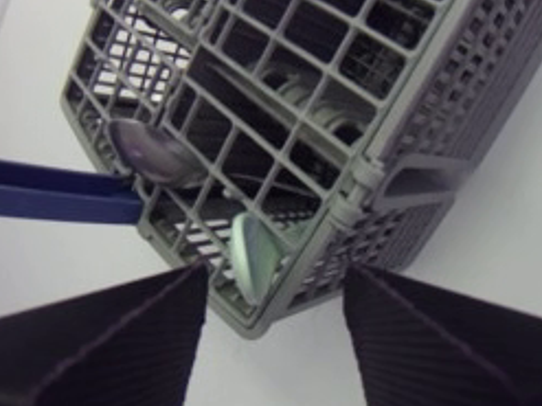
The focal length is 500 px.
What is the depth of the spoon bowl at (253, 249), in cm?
14.8
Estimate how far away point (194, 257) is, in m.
0.163
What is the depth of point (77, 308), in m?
0.071
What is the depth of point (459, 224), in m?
0.222
